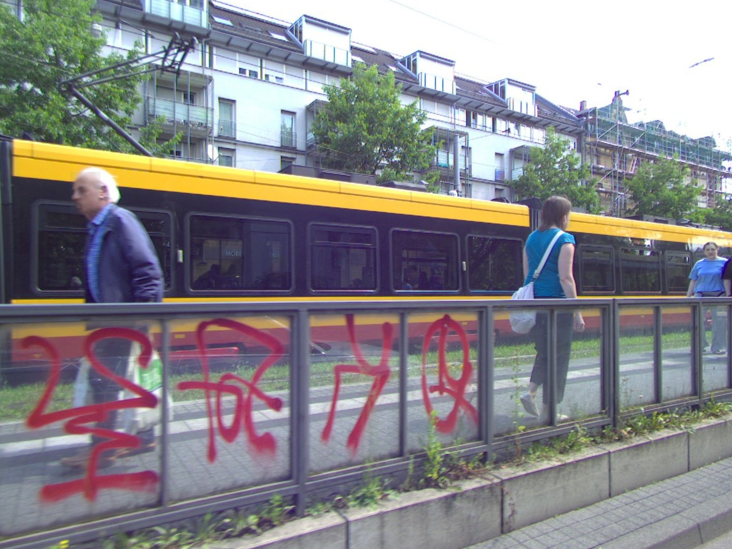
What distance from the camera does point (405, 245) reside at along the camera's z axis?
12.7 metres

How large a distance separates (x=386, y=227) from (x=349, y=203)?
0.95 metres

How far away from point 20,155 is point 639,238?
15.2 meters

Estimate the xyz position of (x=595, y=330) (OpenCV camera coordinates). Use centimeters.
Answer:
(162, 38, 350)

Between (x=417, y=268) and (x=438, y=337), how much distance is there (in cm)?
764

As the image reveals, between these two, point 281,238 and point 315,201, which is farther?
point 281,238

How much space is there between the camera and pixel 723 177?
59558 mm

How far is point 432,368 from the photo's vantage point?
7.88 metres

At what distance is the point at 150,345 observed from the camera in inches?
104

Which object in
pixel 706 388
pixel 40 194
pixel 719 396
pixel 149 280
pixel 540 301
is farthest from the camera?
pixel 40 194

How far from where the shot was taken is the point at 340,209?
897 cm

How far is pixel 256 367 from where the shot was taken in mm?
7875

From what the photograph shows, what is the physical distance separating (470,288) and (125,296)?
888 cm

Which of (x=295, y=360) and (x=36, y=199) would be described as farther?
(x=295, y=360)

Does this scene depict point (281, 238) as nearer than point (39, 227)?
No

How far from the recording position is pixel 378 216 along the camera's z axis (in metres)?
9.55

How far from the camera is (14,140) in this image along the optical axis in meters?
7.23

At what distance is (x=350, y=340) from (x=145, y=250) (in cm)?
129

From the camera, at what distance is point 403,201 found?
32.3 feet

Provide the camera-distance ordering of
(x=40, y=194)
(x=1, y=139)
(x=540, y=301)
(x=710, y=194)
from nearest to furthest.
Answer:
1. (x=540, y=301)
2. (x=40, y=194)
3. (x=1, y=139)
4. (x=710, y=194)

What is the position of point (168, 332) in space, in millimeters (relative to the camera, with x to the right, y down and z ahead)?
(-848, 238, 2027)

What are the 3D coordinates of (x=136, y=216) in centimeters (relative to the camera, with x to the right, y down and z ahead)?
(-132, -32, 273)

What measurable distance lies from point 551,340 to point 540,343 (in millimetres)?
86
